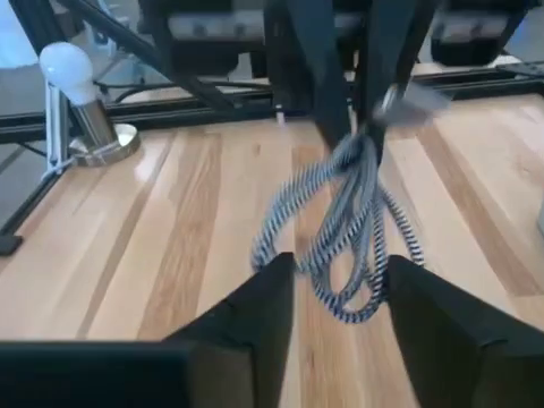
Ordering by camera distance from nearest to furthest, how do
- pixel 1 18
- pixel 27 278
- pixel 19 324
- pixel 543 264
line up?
pixel 543 264 → pixel 19 324 → pixel 27 278 → pixel 1 18

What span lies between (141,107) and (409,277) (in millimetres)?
666

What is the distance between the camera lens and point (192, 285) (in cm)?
35.4

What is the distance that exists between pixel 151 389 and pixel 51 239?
1.527ft

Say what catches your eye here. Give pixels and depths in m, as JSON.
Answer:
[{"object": "lamp", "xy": [77, 84], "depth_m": 0.515}]

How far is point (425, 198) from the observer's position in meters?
0.403

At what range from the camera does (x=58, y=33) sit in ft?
1.768

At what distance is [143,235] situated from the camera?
1.389 feet

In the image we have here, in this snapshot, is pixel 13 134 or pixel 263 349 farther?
pixel 13 134

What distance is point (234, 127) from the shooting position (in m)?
0.611

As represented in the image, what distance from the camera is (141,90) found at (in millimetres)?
742

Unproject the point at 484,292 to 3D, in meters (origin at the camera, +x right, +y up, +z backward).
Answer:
(0.181, -0.076, -0.298)

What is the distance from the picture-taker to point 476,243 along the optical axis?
1.121ft

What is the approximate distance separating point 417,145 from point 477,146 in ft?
0.256

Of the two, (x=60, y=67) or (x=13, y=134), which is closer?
(x=60, y=67)

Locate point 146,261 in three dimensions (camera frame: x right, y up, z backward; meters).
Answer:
(-0.126, -0.058, -0.389)

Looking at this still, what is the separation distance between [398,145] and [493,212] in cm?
16.9

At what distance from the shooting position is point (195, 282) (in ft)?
1.169
